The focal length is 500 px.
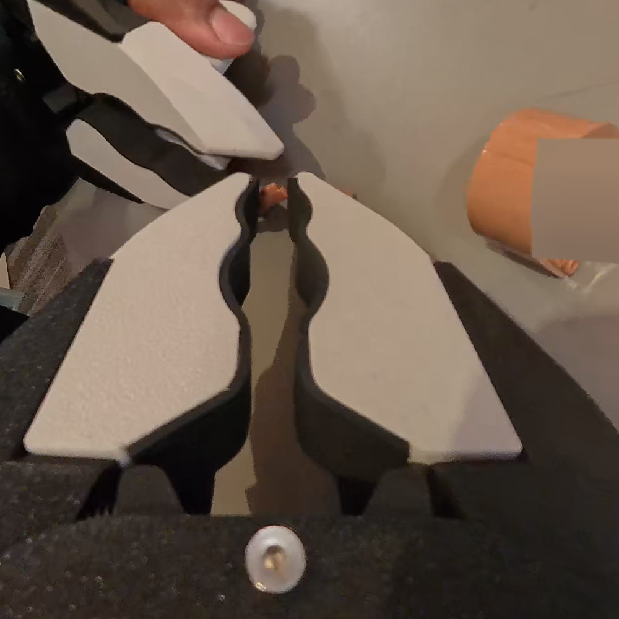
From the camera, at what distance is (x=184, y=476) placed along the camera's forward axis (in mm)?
75

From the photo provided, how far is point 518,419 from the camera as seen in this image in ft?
0.243

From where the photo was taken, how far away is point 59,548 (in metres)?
0.054

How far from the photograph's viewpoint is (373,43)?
17.0 cm

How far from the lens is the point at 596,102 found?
0.123 m

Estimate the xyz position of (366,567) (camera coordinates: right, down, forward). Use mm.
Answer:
(5, 24, 56)

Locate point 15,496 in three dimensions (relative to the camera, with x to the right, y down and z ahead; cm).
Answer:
(-3.5, 2.1, 6.1)

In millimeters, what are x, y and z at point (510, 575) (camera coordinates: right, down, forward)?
(19, 25, 57)

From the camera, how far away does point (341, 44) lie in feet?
0.591

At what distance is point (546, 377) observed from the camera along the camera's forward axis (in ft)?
0.262

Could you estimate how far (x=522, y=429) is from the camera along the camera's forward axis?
0.073 meters

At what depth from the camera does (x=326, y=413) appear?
0.243 feet
